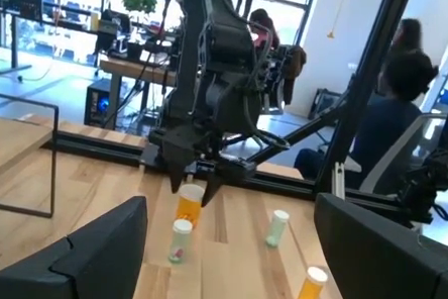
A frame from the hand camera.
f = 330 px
- Reading the picture as a north-up map, is the white cap near (x=183, y=226) further north than the small orange bottle near (x=317, y=276)? Answer in JSON.
- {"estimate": "yes"}
- Before grasping, the arm should get the small orange bottle near (x=317, y=276) into the image centre. Should the camera yaw left or right? Answer in JSON.
- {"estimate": "right"}
- To move the small orange bottle near (x=317, y=276) toward the middle of the image, do I slide it left or right? Answer in JSON.
- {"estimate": "left"}
